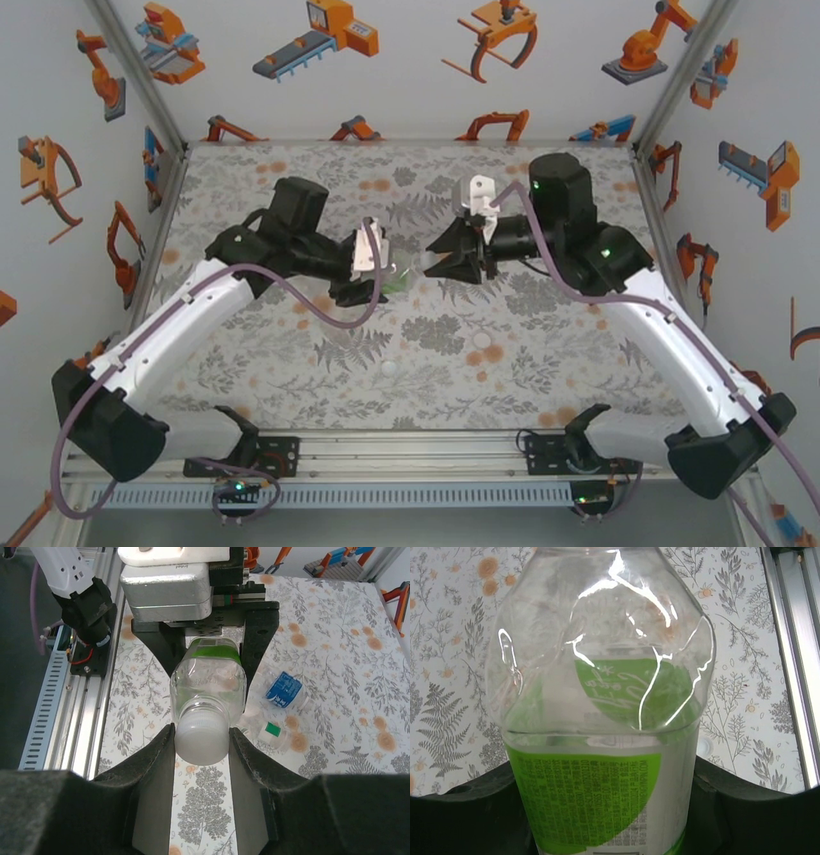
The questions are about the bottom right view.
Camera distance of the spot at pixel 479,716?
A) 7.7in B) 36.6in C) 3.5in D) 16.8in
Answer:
D
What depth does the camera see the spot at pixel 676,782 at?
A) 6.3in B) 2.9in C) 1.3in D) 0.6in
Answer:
B
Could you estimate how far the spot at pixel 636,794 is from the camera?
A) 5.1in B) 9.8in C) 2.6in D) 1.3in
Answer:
C
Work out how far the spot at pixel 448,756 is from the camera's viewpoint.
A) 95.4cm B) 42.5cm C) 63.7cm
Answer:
B
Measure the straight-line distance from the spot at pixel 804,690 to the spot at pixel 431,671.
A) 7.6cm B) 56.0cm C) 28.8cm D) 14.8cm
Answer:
B
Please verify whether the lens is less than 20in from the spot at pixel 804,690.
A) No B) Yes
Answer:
B
